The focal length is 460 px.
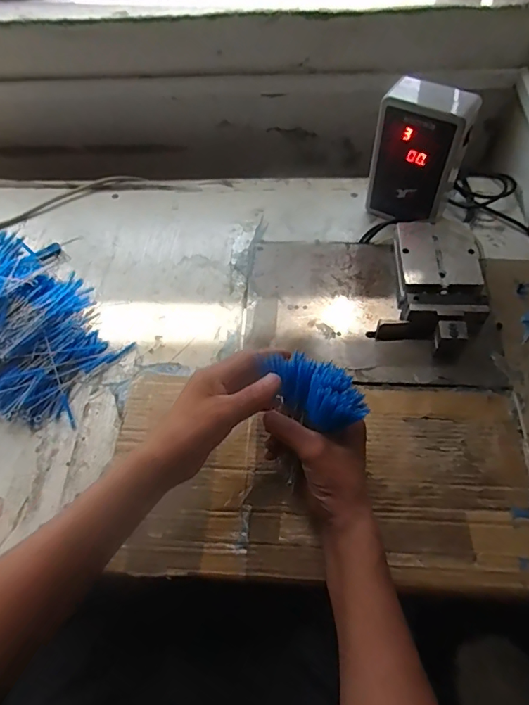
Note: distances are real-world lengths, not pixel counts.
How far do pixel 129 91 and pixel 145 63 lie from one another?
6.9cm

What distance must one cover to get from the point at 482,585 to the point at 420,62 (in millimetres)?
726

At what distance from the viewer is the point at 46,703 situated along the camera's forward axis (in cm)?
45.4

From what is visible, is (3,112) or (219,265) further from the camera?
(3,112)

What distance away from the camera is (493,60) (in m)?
0.701

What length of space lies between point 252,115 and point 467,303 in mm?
504

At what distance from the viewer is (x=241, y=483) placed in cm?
49.2

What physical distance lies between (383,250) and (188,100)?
0.436m

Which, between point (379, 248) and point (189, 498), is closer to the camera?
point (189, 498)

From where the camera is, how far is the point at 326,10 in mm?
658

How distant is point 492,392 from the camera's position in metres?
0.530

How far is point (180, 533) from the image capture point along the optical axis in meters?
0.469

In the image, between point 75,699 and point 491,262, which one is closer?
point 75,699

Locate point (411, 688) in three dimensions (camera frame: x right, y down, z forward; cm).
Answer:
(11.0, 25.2, 34.3)

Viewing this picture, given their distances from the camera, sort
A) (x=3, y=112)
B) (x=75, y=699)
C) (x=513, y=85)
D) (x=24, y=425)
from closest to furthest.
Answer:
(x=75, y=699), (x=24, y=425), (x=513, y=85), (x=3, y=112)

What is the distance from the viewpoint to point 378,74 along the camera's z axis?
736mm

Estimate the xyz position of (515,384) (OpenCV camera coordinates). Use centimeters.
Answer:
(29.4, 3.7, 53.5)

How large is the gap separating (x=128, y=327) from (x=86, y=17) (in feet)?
1.564

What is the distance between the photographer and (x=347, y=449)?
433mm

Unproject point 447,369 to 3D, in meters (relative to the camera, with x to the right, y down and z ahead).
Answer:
(0.219, 0.020, 0.545)

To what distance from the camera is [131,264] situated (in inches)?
26.99

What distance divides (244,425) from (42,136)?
0.732m

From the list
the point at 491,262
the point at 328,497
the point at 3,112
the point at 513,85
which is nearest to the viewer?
the point at 328,497
